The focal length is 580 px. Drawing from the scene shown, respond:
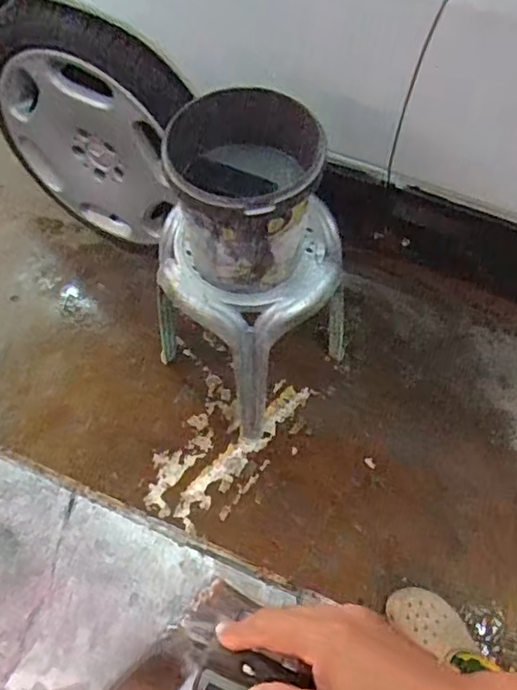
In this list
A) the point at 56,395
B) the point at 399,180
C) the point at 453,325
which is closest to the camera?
the point at 399,180

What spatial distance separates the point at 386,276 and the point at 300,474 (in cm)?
49.8

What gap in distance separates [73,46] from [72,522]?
953 mm

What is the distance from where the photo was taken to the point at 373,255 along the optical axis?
1286 millimetres

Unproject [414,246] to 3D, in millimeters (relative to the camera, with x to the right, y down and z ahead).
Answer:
(315, -198, 1181)

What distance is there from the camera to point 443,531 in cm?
122.0

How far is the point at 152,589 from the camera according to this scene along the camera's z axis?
0.471m

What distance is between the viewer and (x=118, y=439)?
1.239 meters

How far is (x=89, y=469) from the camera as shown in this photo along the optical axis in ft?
3.931

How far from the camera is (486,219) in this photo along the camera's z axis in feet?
3.303

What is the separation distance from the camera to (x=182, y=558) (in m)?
0.485

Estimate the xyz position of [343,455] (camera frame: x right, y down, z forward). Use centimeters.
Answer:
(18.7, 24.2, 126.6)

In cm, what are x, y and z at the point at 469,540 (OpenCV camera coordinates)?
(44.4, 41.2, 121.4)

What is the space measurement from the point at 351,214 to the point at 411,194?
6.36 inches

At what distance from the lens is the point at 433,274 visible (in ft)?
4.159

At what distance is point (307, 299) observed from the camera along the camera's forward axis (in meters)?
0.979

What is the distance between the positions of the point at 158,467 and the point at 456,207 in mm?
781

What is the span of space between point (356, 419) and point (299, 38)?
2.521 ft

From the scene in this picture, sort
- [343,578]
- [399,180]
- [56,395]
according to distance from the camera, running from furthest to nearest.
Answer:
[56,395] → [343,578] → [399,180]

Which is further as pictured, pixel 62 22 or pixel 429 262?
pixel 429 262

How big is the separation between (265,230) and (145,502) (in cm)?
67.2

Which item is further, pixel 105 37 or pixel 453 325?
pixel 453 325

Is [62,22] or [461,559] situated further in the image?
[461,559]
